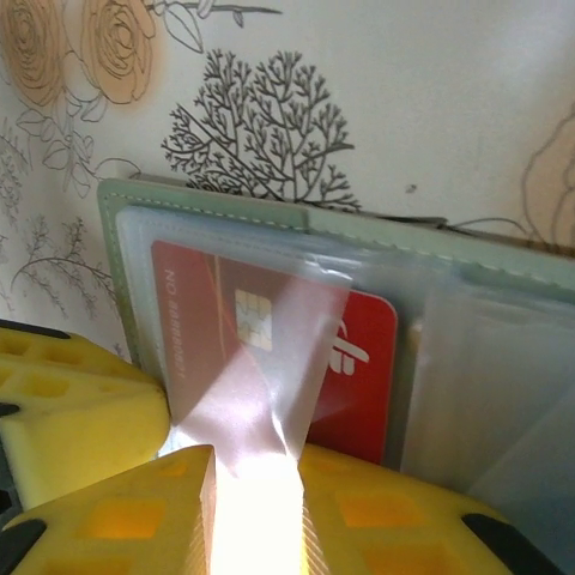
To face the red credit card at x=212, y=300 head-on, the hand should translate 1 cm to the left and 3 cm up.
